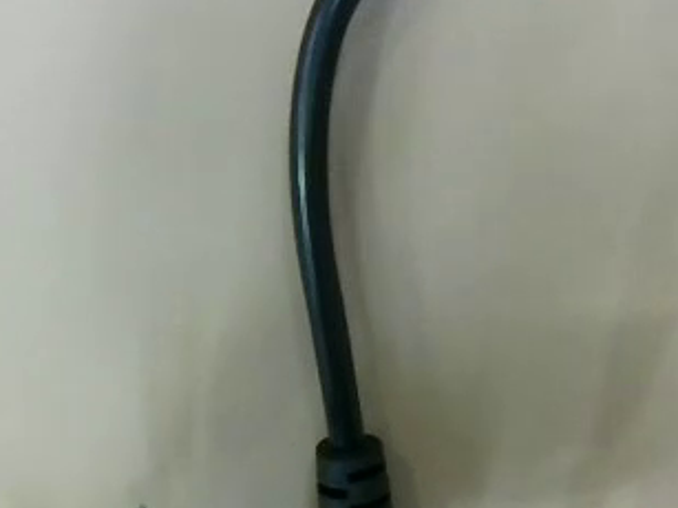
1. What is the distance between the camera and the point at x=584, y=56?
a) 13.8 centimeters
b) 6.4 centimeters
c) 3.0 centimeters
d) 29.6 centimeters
a
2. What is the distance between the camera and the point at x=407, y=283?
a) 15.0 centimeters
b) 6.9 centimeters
a
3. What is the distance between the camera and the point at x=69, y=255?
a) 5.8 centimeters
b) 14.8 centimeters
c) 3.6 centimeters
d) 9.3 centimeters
b
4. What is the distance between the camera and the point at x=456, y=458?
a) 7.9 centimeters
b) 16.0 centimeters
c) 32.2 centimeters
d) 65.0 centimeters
b
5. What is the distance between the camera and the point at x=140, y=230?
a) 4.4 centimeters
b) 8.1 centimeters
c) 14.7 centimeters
c
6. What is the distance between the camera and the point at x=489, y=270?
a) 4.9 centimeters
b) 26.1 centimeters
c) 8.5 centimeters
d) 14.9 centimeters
d
